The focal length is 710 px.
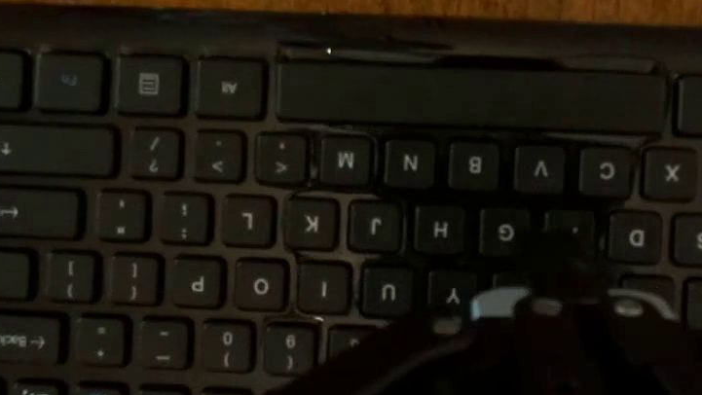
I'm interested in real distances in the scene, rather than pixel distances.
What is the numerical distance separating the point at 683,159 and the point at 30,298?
19.7 centimetres

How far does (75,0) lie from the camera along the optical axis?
0.23m

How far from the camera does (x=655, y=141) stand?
7.93 inches

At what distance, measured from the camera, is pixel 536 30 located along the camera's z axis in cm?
20.6

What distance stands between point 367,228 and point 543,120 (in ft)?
0.20

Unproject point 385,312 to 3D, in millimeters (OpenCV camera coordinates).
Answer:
(10, 34, 209)

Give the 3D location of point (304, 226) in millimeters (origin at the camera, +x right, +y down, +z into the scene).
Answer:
(-13, 8, 212)

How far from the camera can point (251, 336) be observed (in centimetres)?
21.5

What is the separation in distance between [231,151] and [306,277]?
0.142 feet

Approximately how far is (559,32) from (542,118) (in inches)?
1.03

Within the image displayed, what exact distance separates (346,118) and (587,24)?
0.250 feet

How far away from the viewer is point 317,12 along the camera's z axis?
0.22 meters

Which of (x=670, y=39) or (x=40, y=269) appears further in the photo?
(x=40, y=269)

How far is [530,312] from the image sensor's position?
0.404ft

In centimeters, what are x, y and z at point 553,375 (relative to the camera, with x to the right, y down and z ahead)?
(2.8, 2.5, 9.8)

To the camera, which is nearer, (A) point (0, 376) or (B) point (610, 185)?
(B) point (610, 185)

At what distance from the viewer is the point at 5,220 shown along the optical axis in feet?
0.72

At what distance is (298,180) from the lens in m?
0.21

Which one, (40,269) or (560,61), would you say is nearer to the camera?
(560,61)

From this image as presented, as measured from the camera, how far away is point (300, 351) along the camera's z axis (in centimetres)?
21.3

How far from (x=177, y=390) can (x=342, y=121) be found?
0.309 feet
